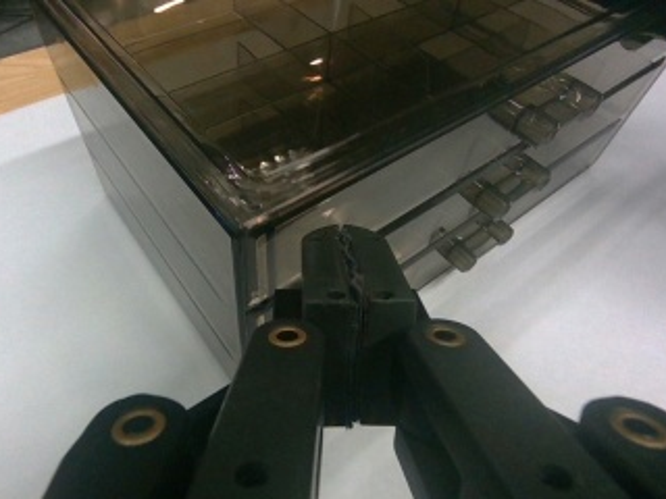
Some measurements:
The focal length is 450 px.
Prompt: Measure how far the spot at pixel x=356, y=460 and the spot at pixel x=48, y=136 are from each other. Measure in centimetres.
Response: 22.8 centimetres

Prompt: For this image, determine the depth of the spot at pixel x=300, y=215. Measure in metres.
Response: 0.095 metres

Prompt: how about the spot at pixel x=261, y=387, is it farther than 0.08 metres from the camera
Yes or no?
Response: No

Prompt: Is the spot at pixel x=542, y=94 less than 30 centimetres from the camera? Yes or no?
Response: Yes

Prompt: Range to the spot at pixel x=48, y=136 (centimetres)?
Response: 23.7 centimetres

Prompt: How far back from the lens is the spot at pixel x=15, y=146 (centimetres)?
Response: 23.0 centimetres

